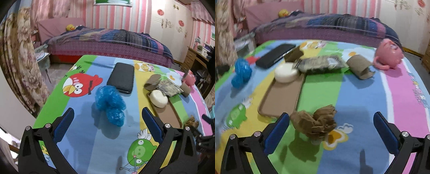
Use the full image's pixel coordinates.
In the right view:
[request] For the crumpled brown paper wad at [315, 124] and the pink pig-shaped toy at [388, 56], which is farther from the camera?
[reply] pink pig-shaped toy
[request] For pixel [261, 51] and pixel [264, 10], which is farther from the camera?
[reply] pixel [264, 10]
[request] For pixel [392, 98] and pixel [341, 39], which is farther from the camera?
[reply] pixel [341, 39]
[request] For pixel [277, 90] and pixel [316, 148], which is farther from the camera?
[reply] pixel [277, 90]
